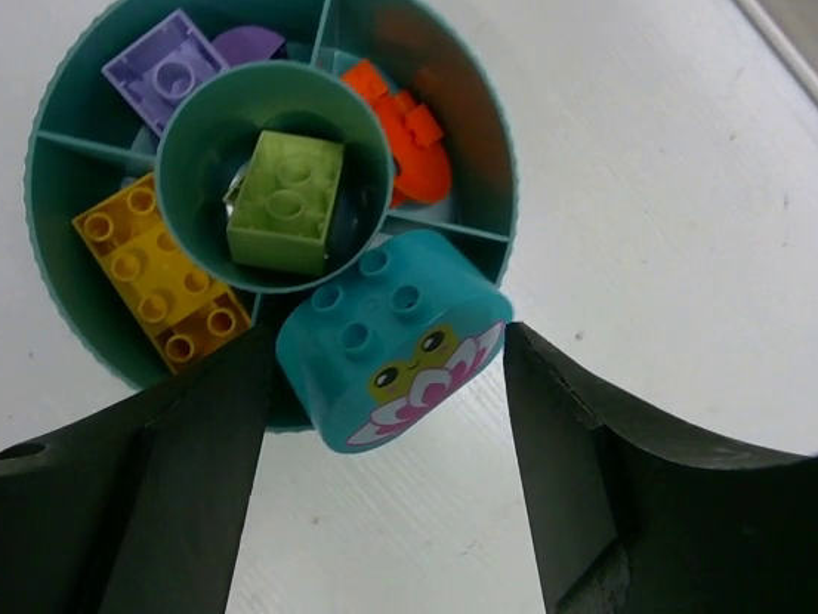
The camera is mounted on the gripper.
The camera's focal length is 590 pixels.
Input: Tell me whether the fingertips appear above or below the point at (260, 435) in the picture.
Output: above
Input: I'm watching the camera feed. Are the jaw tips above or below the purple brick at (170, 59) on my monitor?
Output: below
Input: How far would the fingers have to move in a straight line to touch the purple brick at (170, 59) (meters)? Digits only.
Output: 0.120
